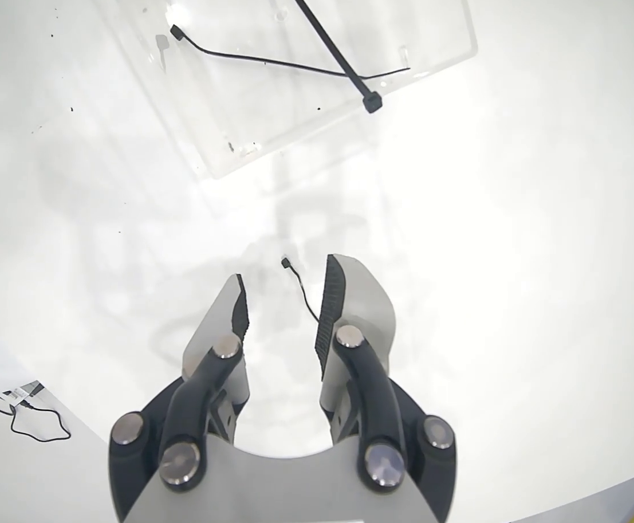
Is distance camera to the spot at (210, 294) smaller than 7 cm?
no
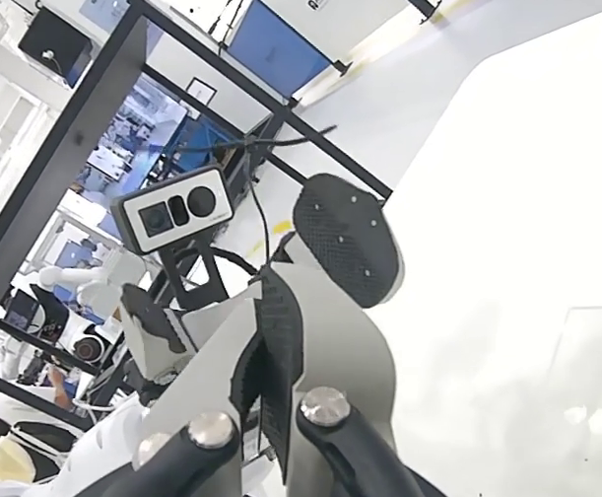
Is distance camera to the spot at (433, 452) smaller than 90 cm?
yes
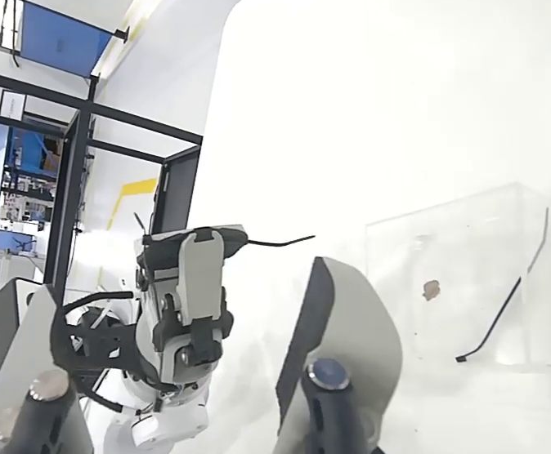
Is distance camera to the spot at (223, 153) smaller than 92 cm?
yes
